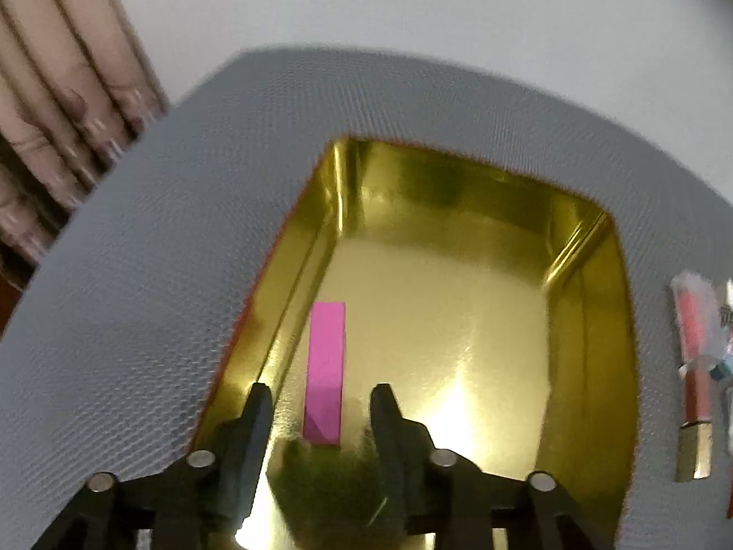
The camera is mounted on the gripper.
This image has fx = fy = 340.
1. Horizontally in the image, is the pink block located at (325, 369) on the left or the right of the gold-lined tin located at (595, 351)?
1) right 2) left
2
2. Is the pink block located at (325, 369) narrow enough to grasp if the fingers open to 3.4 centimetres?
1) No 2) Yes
2
